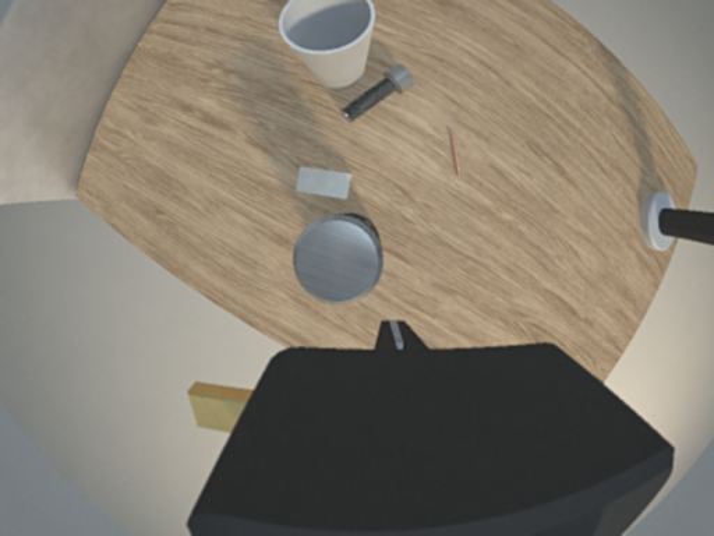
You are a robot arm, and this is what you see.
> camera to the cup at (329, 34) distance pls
25.1 cm
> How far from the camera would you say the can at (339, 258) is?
21.0 cm
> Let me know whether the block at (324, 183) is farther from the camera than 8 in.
Yes
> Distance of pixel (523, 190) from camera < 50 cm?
Yes
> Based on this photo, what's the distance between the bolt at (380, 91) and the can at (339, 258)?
19.1 cm
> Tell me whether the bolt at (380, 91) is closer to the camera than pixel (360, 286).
No
